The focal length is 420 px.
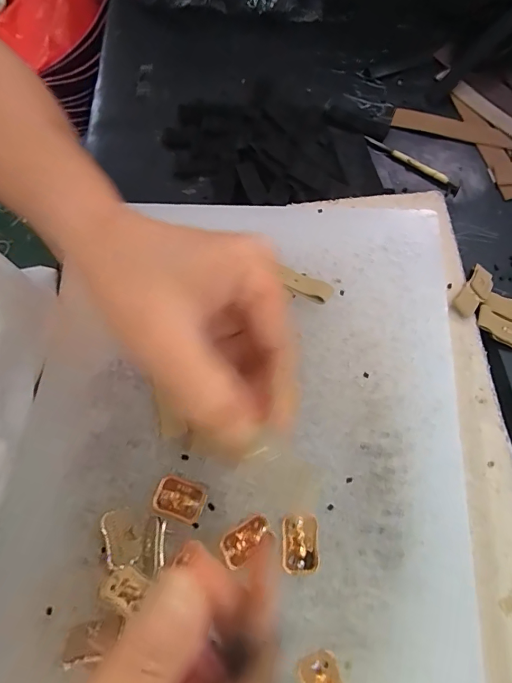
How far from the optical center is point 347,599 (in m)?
0.232

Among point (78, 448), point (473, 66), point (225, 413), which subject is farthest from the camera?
point (473, 66)

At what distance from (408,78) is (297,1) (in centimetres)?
14.5

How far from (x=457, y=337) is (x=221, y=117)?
0.281 metres

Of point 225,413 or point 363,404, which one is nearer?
point 225,413

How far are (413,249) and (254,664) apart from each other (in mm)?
231

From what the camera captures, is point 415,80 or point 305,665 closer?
point 305,665

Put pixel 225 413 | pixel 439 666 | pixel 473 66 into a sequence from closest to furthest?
1. pixel 225 413
2. pixel 439 666
3. pixel 473 66

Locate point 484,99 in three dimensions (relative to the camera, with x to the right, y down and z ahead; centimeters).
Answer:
(21.4, -22.6, 34.0)

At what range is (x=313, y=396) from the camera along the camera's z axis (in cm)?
25.7

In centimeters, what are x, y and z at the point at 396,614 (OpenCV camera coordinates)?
(7.2, 13.2, 22.8)

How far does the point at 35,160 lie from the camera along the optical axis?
195 millimetres

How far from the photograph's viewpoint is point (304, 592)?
234 mm

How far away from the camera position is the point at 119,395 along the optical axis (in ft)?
0.914

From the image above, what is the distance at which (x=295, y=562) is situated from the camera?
236 millimetres

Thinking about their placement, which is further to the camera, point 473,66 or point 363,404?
point 473,66

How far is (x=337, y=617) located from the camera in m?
0.230

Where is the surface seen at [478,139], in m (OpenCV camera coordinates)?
(0.200, -0.181, 0.334)

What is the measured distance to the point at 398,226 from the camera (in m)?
0.280

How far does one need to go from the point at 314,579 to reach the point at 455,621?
7.1 centimetres

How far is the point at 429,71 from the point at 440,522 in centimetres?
39.2

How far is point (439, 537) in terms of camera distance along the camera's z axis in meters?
0.232

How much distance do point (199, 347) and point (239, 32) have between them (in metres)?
0.416
